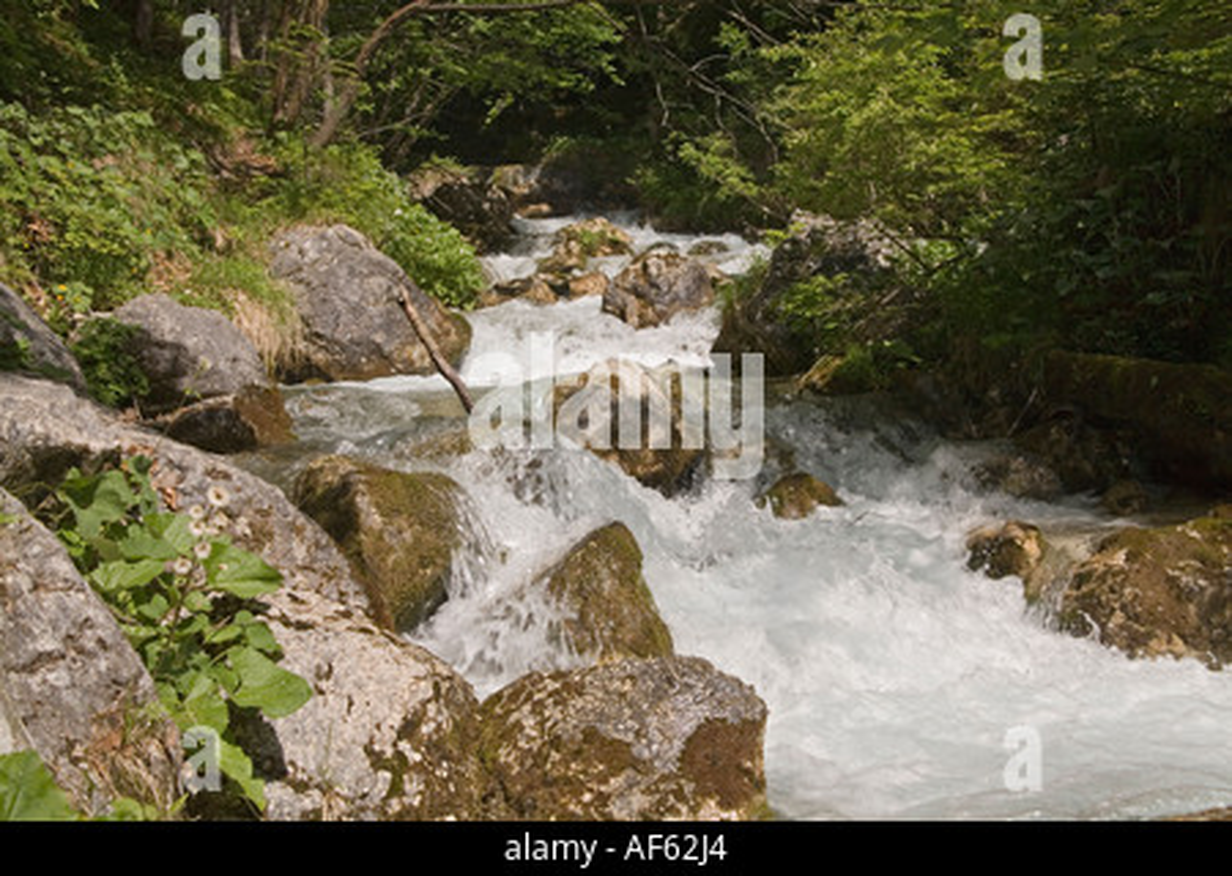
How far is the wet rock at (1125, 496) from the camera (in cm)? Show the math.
Endpoints: (1100, 498), (1150, 498)
Real span ≈ 34.3 cm
Span in the image = 1150 − 1100 = 50 px
Focal length ≈ 890 px
Depth = focal length × real span / span in the image = 890 × 34.3 / 50 = 610.5 cm
